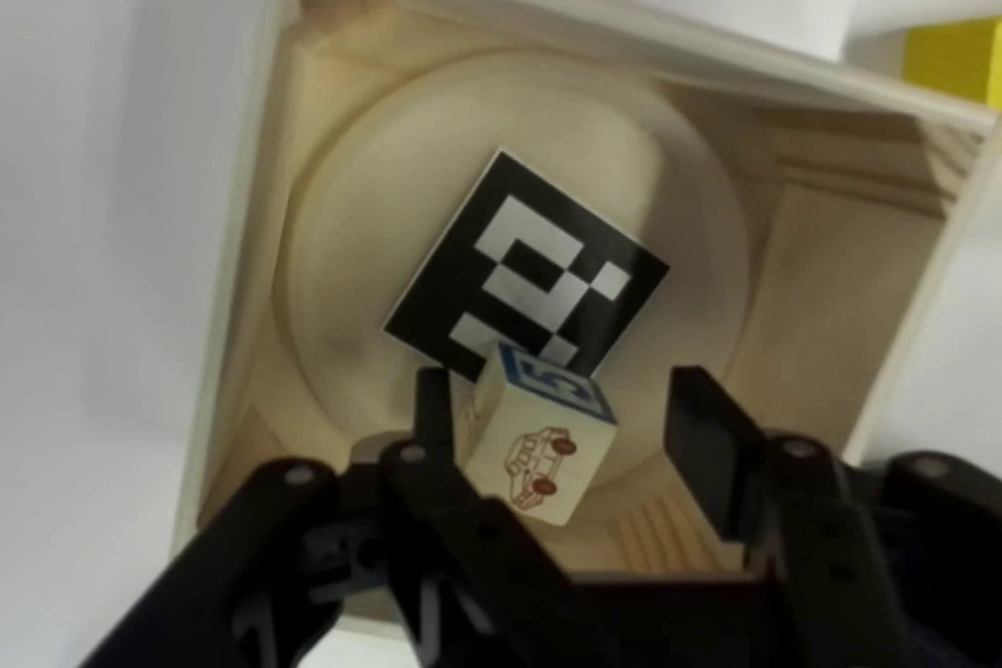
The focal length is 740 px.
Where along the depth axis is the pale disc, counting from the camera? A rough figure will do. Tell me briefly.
About 177 millimetres.
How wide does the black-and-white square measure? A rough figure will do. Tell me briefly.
Best guess: 53 millimetres.
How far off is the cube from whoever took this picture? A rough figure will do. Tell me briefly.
Roughly 165 millimetres from the viewpoint.
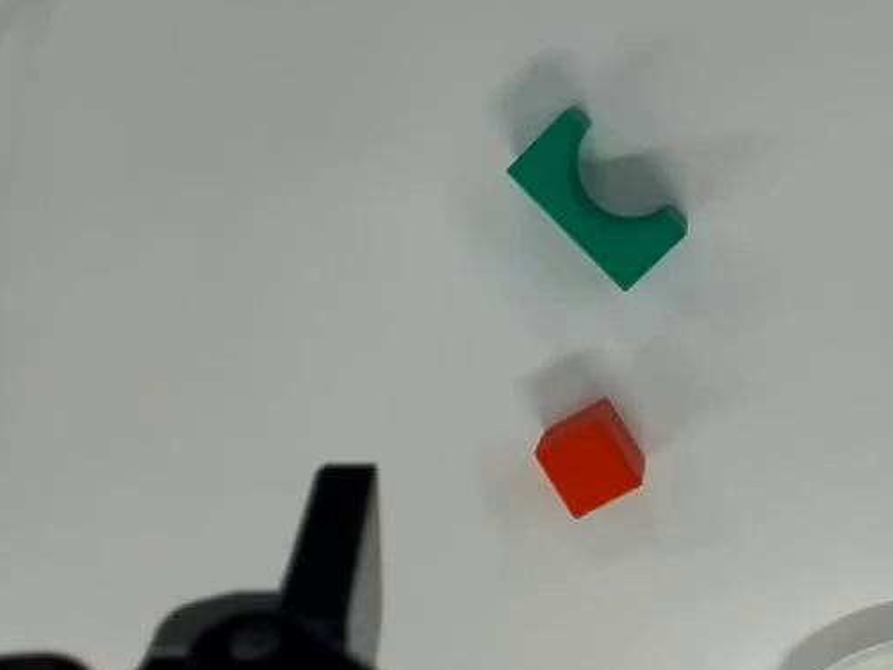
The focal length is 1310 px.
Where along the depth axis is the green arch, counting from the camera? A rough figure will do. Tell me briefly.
About 454 millimetres.
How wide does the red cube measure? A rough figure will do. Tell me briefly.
Best guess: 36 millimetres.
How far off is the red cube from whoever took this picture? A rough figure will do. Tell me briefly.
Roughly 474 millimetres from the viewpoint.
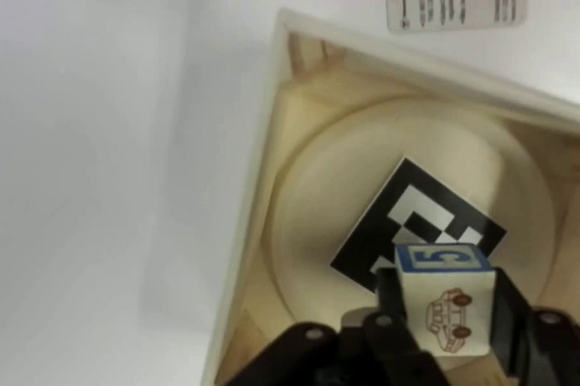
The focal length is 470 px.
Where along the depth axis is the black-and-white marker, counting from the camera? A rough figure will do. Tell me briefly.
About 188 millimetres.
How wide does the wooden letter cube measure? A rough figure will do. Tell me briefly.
Best guess: 29 millimetres.
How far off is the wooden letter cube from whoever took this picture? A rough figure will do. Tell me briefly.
Roughly 149 millimetres from the viewpoint.
